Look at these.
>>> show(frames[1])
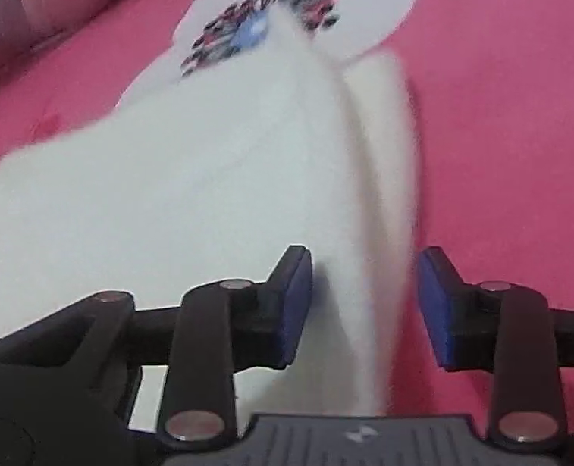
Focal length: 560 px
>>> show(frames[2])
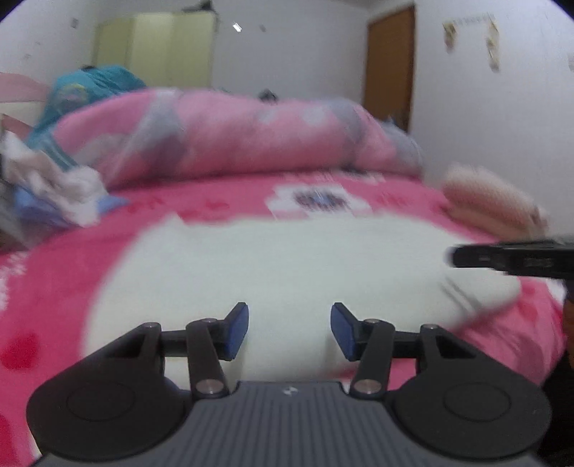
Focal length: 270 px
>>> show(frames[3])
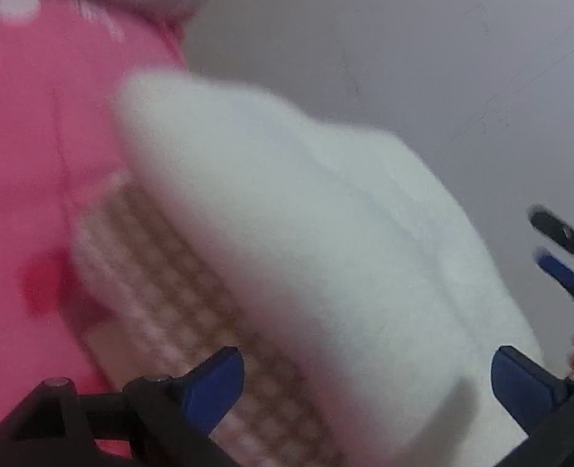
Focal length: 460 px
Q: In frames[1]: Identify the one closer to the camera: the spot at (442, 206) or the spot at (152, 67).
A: The spot at (442, 206)
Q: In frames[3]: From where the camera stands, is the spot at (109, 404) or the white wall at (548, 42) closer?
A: The spot at (109, 404)
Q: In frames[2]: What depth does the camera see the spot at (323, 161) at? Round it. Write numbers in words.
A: Eighty-three centimetres
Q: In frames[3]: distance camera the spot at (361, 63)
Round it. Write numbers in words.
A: One hundred twenty-four centimetres
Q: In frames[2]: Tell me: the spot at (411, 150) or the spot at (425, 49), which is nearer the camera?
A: The spot at (411, 150)
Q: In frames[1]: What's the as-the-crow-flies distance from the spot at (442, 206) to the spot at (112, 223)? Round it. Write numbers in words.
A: Fifteen centimetres
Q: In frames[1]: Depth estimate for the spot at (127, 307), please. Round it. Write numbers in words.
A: Ten centimetres
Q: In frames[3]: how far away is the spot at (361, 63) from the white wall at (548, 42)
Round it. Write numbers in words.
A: Fifty-two centimetres
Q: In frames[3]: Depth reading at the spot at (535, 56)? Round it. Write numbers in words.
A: Ninety-six centimetres
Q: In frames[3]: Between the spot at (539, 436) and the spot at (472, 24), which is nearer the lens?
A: The spot at (539, 436)
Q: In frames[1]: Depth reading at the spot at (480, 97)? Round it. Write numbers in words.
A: Twenty-four centimetres
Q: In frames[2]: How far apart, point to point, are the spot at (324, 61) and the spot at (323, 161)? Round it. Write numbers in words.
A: Two hundred fourteen centimetres
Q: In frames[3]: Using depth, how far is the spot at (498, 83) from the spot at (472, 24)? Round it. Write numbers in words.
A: Eighteen centimetres
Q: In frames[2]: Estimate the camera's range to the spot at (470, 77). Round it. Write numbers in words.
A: One hundred nineteen centimetres
